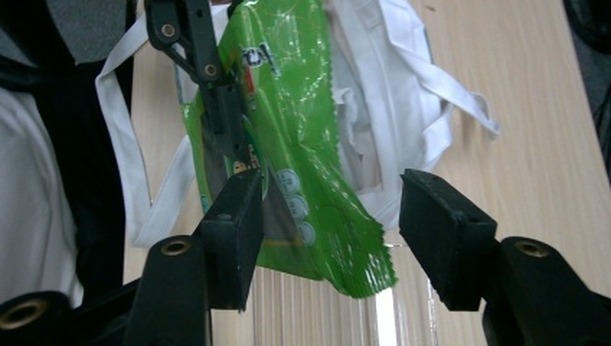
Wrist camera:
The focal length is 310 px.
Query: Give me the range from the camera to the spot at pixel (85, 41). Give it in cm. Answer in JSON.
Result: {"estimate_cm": 102.5}
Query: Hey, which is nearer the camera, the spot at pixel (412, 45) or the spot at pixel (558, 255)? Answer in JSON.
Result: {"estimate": "spot at pixel (558, 255)"}
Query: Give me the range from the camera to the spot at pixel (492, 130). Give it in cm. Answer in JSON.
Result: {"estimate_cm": 32.9}
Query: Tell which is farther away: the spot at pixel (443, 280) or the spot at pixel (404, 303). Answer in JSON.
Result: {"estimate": "spot at pixel (404, 303)"}
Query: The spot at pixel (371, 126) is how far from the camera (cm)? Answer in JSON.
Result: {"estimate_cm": 33.0}
